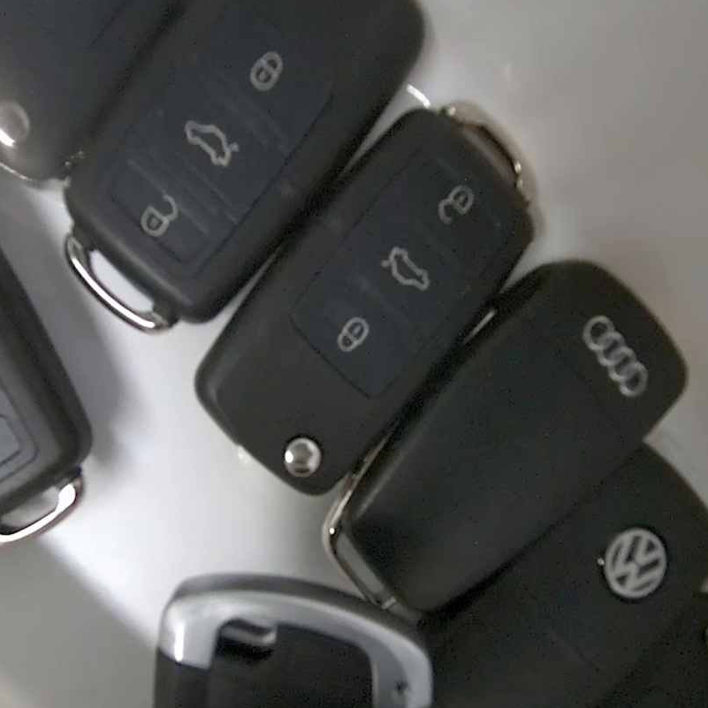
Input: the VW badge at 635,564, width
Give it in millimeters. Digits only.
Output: 13
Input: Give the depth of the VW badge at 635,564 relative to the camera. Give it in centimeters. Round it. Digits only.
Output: 11
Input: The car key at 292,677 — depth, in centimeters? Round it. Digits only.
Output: 8
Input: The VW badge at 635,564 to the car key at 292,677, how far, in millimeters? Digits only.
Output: 71
